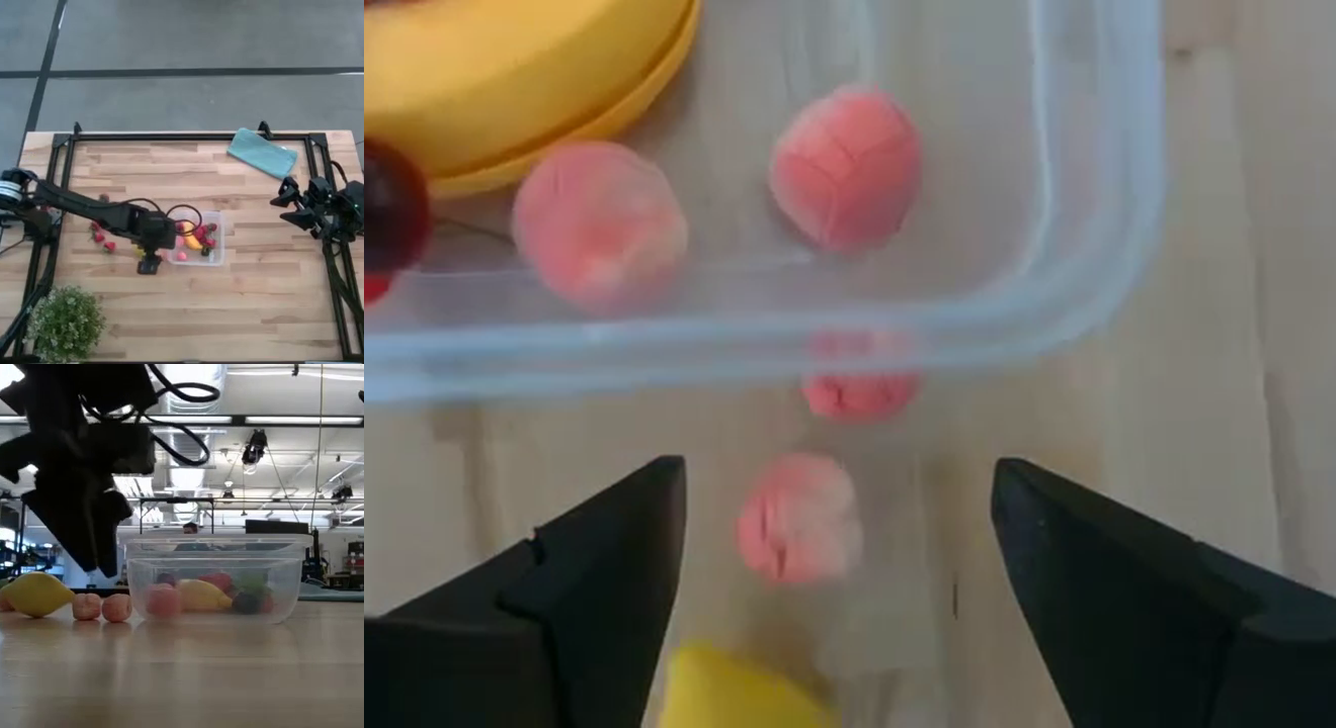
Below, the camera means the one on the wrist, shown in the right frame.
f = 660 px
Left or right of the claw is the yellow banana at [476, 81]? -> left
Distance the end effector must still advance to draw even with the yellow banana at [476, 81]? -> 1.0in
